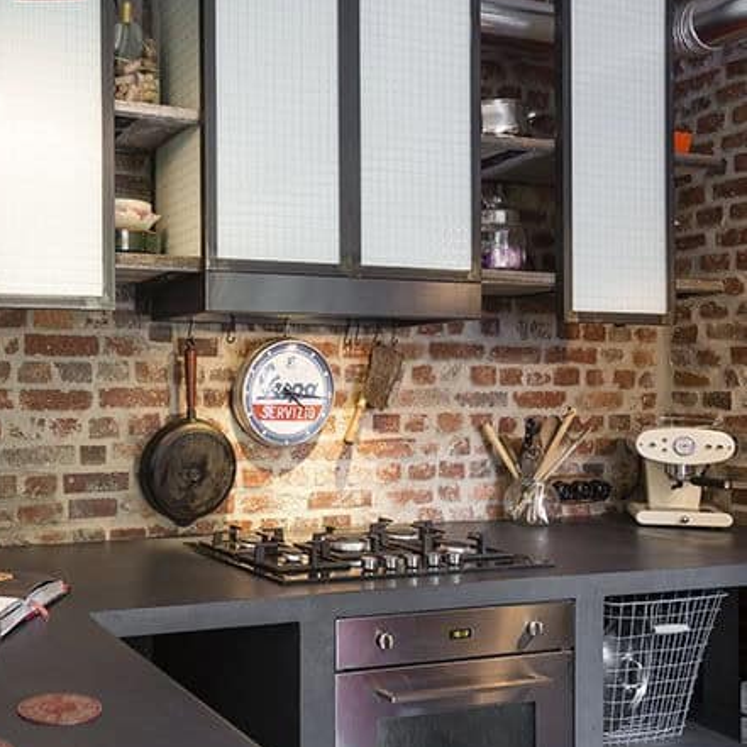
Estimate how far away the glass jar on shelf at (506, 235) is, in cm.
325.7
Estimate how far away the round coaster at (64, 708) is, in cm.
155.1
